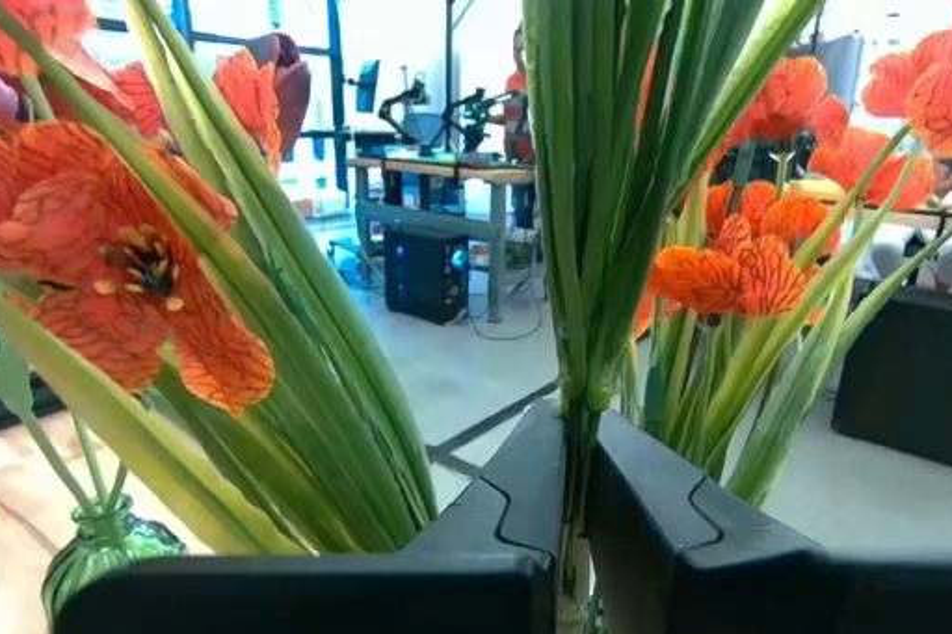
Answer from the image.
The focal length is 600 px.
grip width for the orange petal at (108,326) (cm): 1.1
